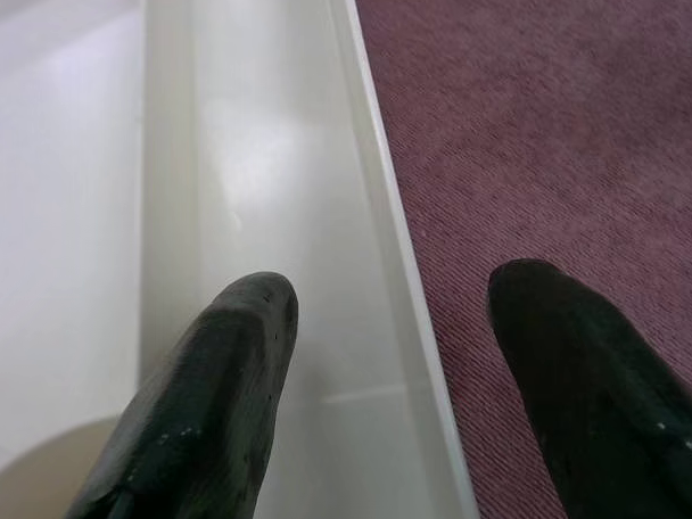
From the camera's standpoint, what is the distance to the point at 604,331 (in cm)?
6.6

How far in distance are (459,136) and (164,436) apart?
0.420ft

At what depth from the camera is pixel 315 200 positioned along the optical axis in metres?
0.149

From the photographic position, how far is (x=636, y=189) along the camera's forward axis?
135 millimetres

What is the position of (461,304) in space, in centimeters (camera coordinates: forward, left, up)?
(12.6, -3.2, -1.2)

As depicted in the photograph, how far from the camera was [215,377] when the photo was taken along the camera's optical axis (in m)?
0.062

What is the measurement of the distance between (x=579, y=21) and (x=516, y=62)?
30 millimetres

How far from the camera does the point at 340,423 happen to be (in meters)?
0.117

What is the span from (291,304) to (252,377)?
31 millimetres

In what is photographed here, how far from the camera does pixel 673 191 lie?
13.3 centimetres

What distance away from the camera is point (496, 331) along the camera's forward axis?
9.6cm

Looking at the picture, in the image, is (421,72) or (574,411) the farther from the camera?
(421,72)

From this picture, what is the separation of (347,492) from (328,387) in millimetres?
25

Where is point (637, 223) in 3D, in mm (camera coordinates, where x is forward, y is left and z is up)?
(130, -84, 10)

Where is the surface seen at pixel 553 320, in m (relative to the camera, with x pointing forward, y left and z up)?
(0.075, -0.034, -0.010)

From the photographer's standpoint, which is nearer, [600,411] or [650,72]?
[600,411]

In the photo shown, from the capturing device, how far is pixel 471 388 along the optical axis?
0.114 m

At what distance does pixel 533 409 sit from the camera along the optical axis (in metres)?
0.081

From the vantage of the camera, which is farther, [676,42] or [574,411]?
[676,42]

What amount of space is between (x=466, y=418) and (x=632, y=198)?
0.082 meters

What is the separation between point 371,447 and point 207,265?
0.240 feet
